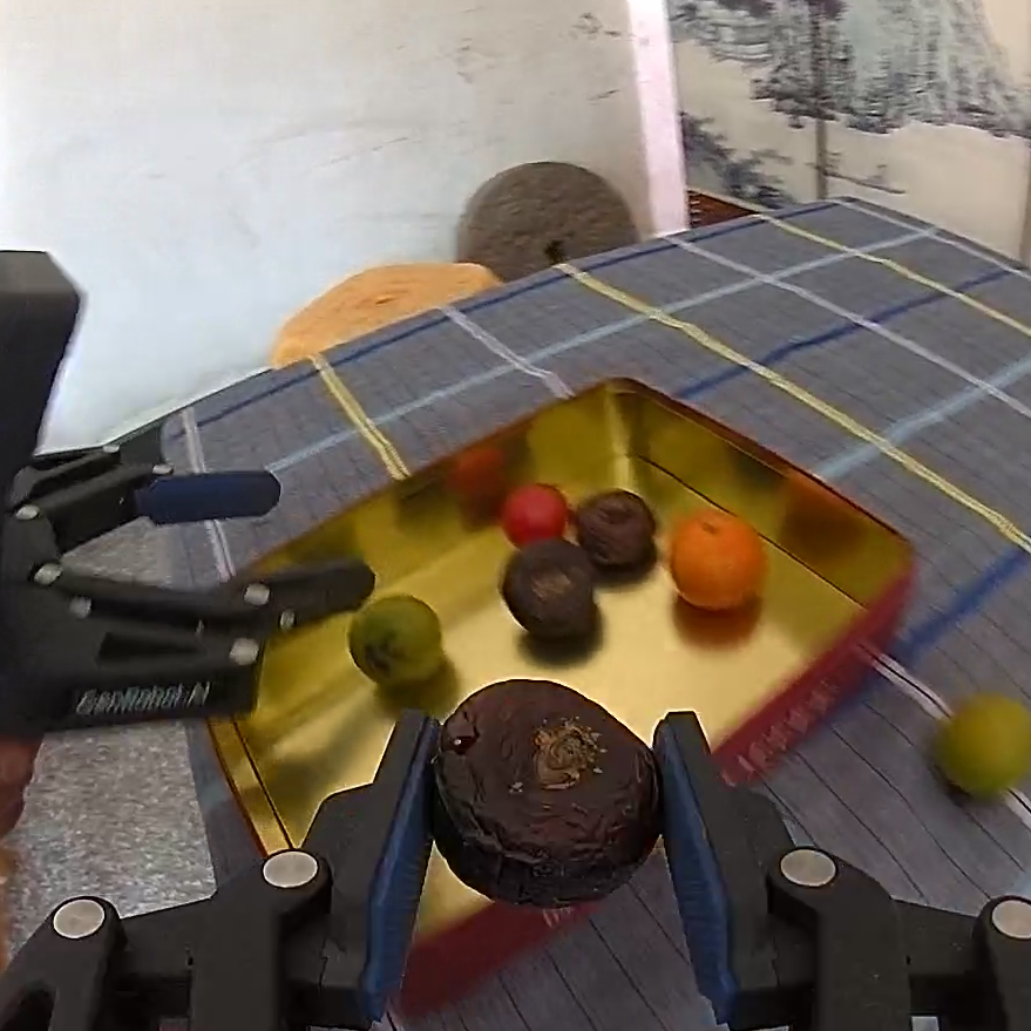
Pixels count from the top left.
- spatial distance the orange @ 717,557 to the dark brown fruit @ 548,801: 0.188 m.
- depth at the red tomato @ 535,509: 0.314 m.
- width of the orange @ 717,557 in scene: 0.038 m.
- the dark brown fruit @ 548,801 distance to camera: 0.101 m.
